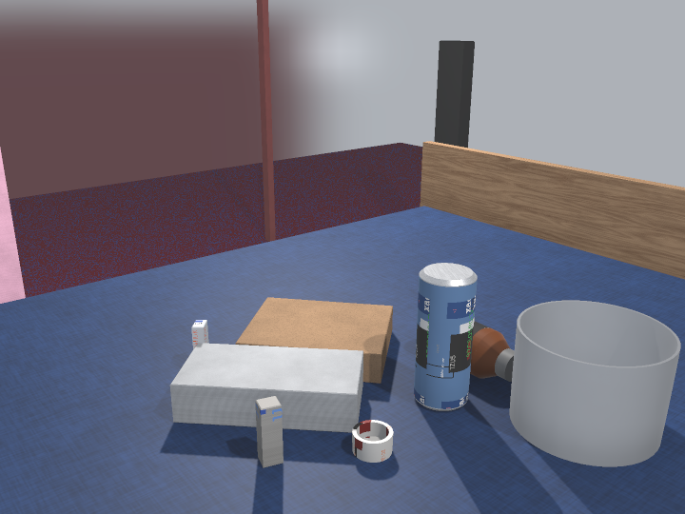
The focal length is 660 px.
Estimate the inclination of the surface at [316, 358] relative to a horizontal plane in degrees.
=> 0
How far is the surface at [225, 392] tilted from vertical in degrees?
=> 2
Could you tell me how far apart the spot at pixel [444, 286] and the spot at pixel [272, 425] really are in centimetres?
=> 19.0
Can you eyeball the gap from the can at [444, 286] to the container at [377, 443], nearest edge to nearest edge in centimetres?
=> 6.6
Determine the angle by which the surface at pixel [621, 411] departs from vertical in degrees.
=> 1
